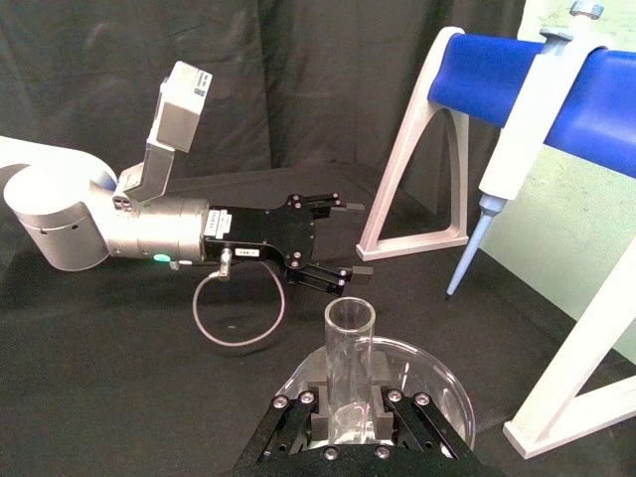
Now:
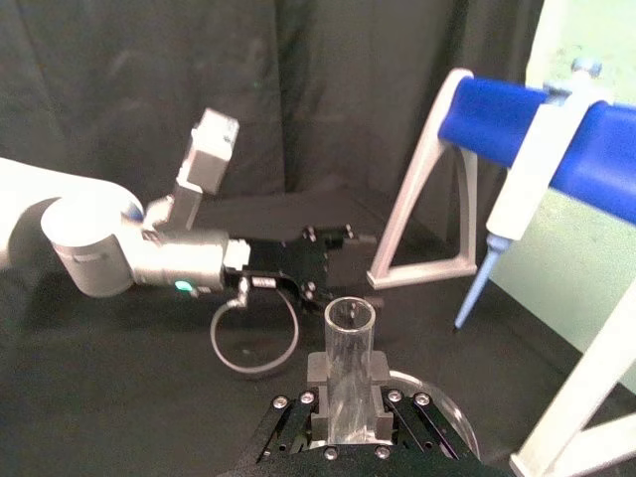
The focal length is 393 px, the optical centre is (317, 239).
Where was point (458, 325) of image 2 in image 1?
[450, 294]
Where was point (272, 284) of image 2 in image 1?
[256, 255]
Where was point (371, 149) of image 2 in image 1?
[359, 121]
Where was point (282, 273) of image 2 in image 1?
[266, 243]
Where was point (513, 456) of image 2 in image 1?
[507, 424]
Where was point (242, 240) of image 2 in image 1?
[224, 210]
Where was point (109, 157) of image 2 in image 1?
[85, 132]
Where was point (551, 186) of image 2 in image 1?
[546, 142]
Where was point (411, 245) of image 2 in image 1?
[401, 217]
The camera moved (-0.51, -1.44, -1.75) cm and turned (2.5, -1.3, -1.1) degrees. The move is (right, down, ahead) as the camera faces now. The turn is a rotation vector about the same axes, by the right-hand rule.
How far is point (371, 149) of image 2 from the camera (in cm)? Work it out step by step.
Same point in image 1: (359, 121)
Lens distortion: small
With the camera's turn undone = (359, 121) rotated by (-2.5, 1.3, 1.1) degrees = (370, 140)
Disparity in y = 140 - 149 = -9 px, too small to triangulate
Depth ≈ 82.0 cm
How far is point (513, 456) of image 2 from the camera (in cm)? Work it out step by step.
Same point in image 1: (507, 424)
Lens distortion: small
With the camera's turn undone = (507, 424) rotated by (-2.5, 1.3, 1.1) degrees = (519, 452)
Disparity in x = 519 - 513 = 6 px, too small to triangulate
Depth ≈ 31.9 cm
